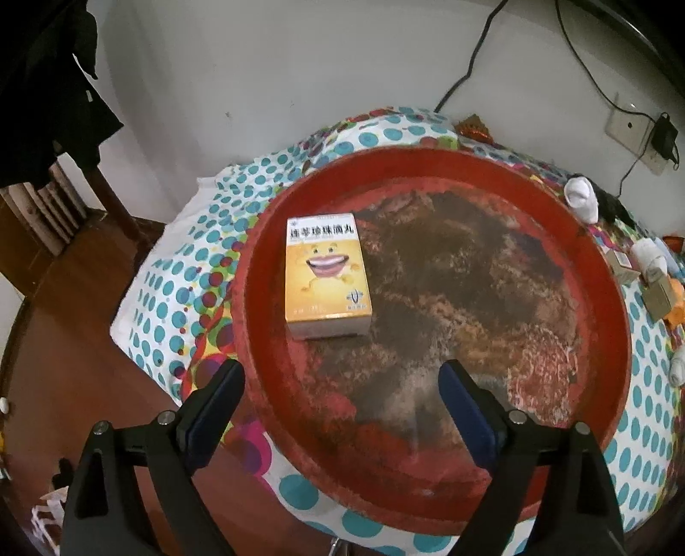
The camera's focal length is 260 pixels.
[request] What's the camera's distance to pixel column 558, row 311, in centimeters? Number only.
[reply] 17.3
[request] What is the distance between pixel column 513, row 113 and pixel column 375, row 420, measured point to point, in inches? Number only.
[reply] 17.9
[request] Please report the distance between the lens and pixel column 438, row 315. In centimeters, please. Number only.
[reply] 17.9
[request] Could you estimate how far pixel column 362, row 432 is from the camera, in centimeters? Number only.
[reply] 14.0
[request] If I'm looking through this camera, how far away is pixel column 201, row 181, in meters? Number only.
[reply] 0.519
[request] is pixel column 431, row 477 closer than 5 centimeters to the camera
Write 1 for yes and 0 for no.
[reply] 0
